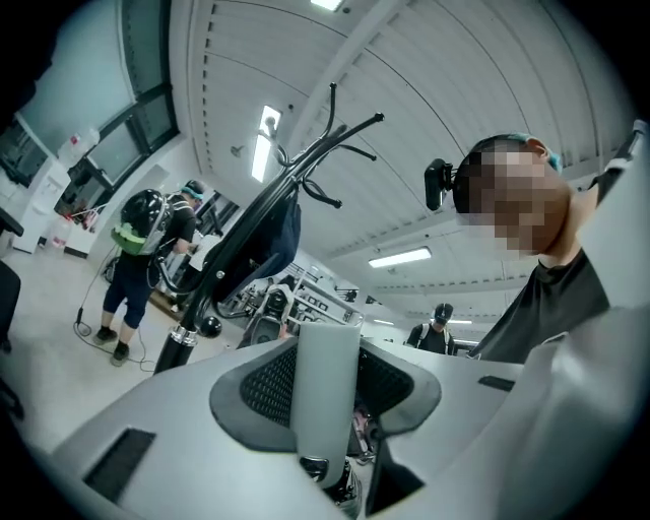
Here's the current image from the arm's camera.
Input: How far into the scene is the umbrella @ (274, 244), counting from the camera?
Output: 27.5 cm or so.
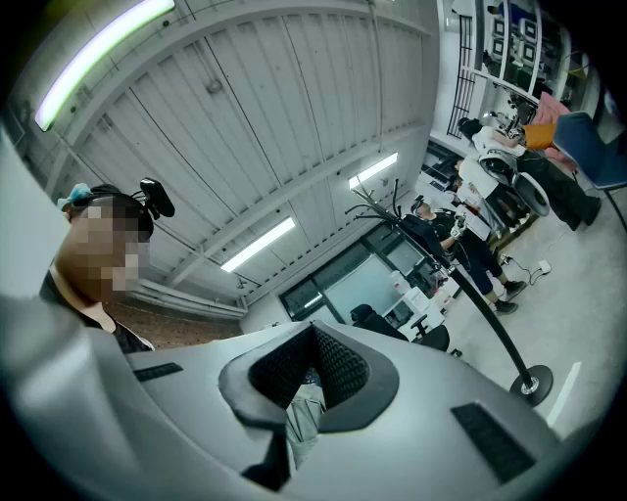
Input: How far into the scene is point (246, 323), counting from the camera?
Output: 311.7 cm or so.
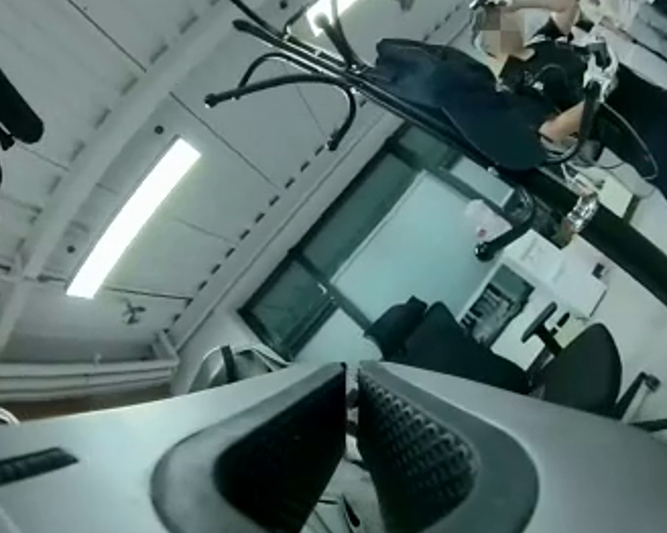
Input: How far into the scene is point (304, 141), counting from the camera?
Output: 277.4 cm or so.
